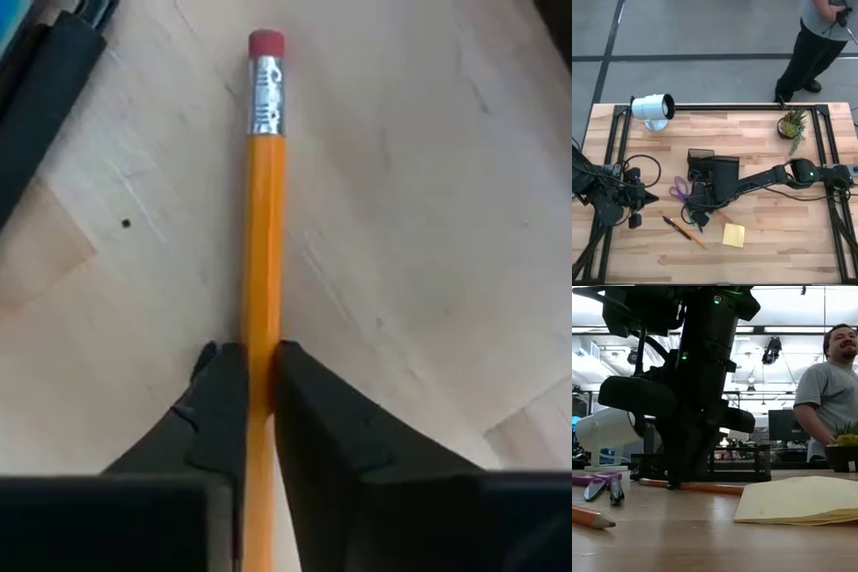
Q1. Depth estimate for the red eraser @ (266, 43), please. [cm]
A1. ~9.1 cm.

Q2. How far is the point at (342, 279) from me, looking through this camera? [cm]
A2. ~10.3 cm.

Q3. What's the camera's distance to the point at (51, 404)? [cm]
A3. ~10.0 cm.

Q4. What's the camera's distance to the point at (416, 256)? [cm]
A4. ~10.4 cm.

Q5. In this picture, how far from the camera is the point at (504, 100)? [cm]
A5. ~10.2 cm.

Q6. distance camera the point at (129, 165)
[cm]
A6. ~9.6 cm.

